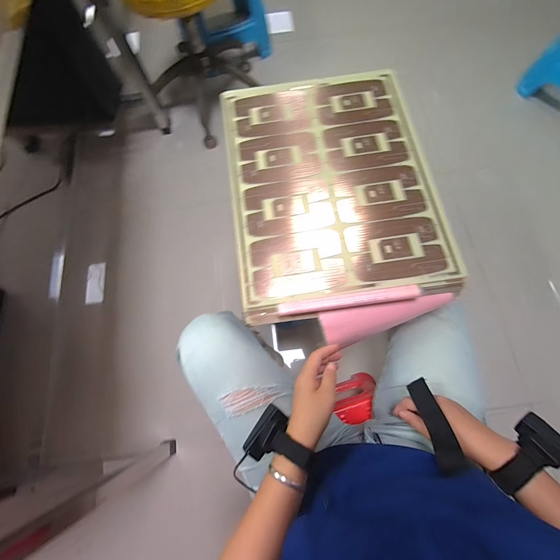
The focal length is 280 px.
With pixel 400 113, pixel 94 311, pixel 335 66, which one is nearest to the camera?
pixel 400 113

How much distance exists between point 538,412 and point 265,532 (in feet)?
2.88

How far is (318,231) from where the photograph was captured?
450mm

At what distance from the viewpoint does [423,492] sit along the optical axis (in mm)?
259

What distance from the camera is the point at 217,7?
1.20 meters

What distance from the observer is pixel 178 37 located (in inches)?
47.00

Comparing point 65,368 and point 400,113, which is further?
point 65,368

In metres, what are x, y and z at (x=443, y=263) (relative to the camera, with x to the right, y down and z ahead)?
(0.249, -0.025, 0.419)

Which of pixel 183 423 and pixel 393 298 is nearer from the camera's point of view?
pixel 393 298

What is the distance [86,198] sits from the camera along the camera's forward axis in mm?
1003

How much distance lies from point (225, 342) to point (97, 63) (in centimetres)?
103.7

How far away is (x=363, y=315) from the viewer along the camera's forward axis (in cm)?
43.9

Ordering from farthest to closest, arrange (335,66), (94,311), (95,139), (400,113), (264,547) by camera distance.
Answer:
1. (335,66)
2. (95,139)
3. (94,311)
4. (400,113)
5. (264,547)

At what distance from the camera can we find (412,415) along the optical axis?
43.8 cm

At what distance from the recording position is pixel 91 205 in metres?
1.01

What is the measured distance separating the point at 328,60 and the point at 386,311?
1916mm

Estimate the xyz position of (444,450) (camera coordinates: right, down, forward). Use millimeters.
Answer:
(207, 215, 348)

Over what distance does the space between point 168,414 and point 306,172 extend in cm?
77.4

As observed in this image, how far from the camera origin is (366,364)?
88.2 cm

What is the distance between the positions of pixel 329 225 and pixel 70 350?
838 mm

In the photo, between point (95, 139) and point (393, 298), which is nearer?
point (393, 298)

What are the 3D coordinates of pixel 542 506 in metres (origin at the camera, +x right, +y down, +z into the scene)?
(0.295, 0.254, 0.309)

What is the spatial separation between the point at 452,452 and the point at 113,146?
1353mm
